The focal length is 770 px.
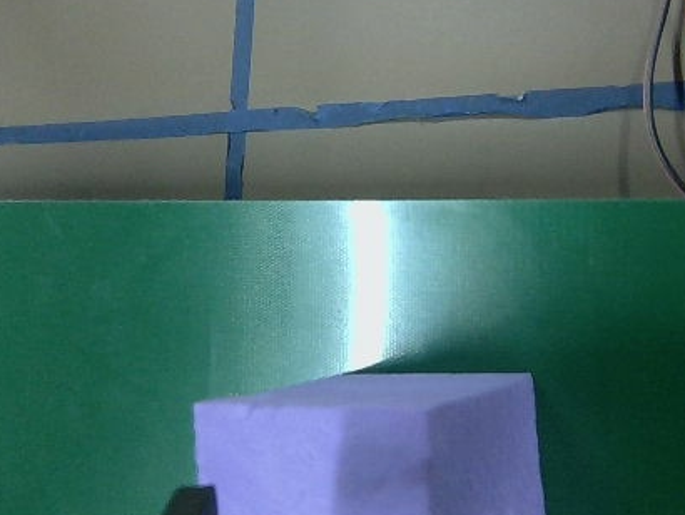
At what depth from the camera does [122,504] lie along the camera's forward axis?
27.6 centimetres

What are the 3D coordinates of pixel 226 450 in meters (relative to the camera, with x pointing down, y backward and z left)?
(0.043, -0.176, 0.026)

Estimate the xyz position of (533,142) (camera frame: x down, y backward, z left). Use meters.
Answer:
(-0.041, -0.272, -0.069)

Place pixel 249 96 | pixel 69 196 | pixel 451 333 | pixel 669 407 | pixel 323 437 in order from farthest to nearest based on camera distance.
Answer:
pixel 69 196, pixel 249 96, pixel 451 333, pixel 669 407, pixel 323 437

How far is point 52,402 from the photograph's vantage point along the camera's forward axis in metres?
0.30

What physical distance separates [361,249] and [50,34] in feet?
0.90

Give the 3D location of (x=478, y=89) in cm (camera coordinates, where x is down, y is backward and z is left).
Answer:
(-6.3, -28.5, -5.1)

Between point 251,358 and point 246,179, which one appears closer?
point 251,358

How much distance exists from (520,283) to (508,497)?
2.13 inches

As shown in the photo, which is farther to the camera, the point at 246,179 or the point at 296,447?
the point at 246,179

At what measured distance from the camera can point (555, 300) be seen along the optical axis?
197mm

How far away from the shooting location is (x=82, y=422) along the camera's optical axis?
0.946 ft

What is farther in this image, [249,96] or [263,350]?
[249,96]

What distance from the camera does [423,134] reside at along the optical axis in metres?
0.30

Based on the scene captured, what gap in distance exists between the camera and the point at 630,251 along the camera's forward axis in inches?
7.35

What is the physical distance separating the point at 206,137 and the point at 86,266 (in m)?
0.09

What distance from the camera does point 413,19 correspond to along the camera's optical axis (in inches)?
11.81

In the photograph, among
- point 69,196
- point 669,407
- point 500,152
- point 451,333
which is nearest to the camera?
point 669,407

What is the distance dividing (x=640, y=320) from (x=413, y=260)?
0.06 m

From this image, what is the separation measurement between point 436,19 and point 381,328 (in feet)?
0.44

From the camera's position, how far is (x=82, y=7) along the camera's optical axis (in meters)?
0.41

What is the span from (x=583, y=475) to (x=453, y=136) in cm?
14.1

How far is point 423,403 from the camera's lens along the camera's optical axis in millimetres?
157
